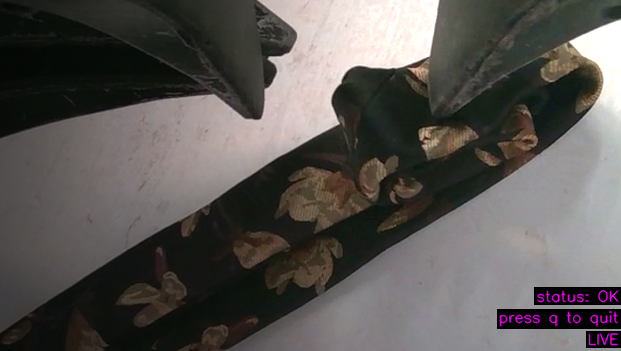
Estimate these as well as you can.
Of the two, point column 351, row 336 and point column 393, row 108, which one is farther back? point column 351, row 336
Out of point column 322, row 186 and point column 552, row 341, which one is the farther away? point column 322, row 186
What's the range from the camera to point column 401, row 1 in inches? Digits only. 7.9
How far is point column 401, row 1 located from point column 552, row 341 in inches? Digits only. 5.4
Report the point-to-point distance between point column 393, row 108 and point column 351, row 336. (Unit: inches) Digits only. 2.9
